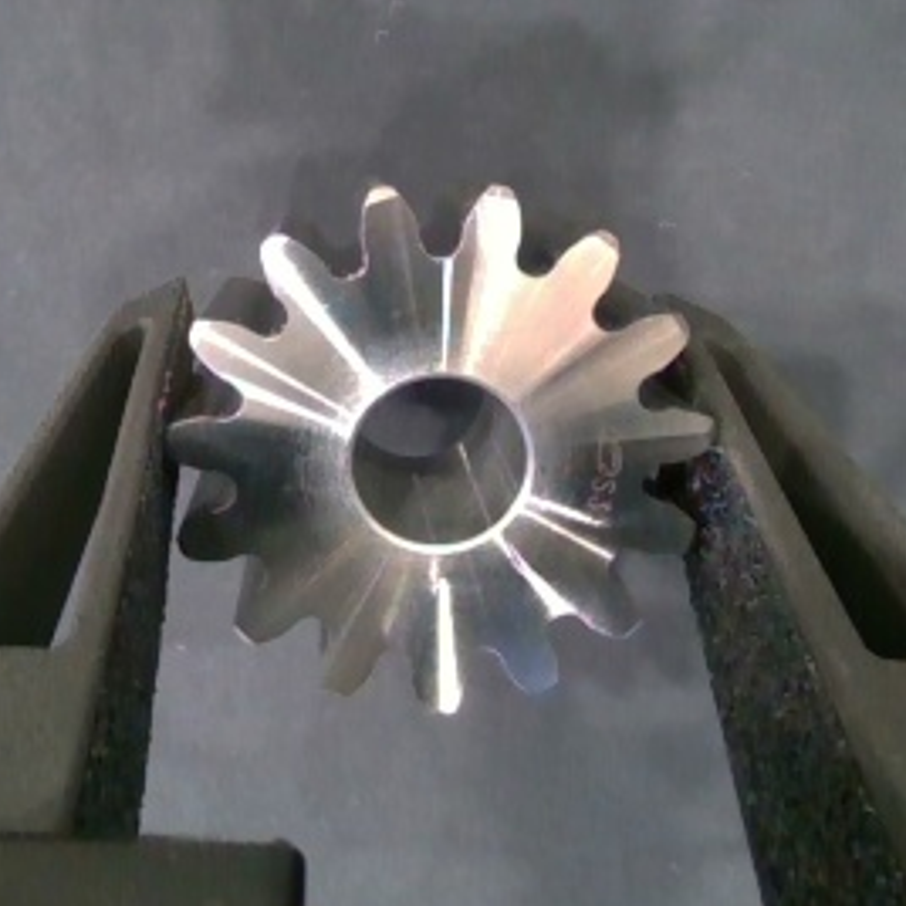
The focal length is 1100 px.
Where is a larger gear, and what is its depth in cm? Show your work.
Pixel: (485, 444)
Opposite edges: (397, 641), (490, 190)
Apparent size = √((490 − 397)² + (641 − 190)²) = 460 px
Actual size ≈ 4.3 cm
Depth = focal length × actual size ÷ apparent size = 1100 × 4.3 ÷ 460 = 10.3 cm
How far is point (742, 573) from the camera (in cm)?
9.1
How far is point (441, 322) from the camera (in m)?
0.101
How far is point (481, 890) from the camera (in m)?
0.191
